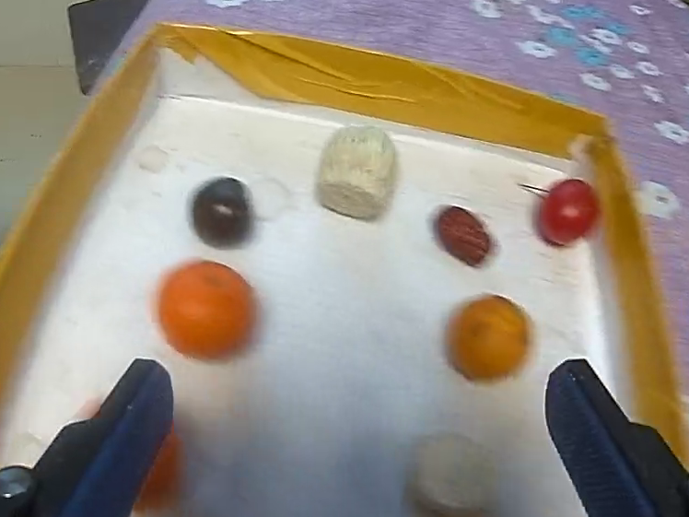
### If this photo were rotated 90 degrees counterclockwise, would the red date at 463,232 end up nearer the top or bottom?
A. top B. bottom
A

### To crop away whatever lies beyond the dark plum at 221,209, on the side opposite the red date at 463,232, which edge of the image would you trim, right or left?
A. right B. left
B

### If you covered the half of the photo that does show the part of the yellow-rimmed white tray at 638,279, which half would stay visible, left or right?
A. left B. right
A

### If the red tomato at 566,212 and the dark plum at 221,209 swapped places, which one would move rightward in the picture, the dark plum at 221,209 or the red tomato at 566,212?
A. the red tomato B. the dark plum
B

